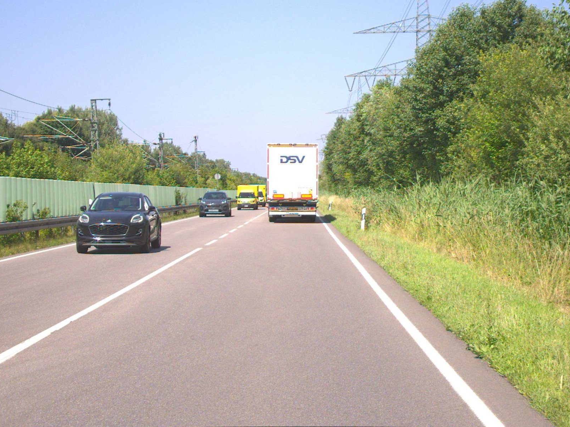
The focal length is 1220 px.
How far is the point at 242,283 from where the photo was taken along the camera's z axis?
20137 mm

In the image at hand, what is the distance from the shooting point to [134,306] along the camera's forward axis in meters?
16.5

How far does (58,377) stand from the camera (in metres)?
10.1

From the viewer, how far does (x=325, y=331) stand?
1352cm

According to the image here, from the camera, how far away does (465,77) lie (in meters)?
48.7

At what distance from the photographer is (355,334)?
43.6 feet

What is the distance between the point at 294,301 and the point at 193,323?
3336 mm

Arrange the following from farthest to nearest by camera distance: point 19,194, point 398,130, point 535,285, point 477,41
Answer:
point 398,130 > point 477,41 > point 19,194 > point 535,285

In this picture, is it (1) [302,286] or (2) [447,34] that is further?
(2) [447,34]

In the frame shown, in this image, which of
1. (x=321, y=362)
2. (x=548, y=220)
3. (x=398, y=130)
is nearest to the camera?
(x=321, y=362)

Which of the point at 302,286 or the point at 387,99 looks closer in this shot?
the point at 302,286

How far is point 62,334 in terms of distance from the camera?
43.1 ft

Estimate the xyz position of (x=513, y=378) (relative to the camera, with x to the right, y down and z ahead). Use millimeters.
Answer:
(1856, 1331, 9903)

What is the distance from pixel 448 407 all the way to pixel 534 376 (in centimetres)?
149

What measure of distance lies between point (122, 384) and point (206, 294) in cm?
874

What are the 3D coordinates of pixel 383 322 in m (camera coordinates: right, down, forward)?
(1.16, 1.28, 14.45)

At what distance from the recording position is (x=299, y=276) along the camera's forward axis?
72.5ft

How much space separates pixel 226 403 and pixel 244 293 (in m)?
9.71

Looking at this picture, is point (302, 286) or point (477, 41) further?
point (477, 41)

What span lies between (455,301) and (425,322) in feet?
5.16

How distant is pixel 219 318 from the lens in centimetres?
1489

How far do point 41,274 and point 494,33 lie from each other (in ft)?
100

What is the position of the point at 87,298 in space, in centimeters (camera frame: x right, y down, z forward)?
(-285, 122, 1768)
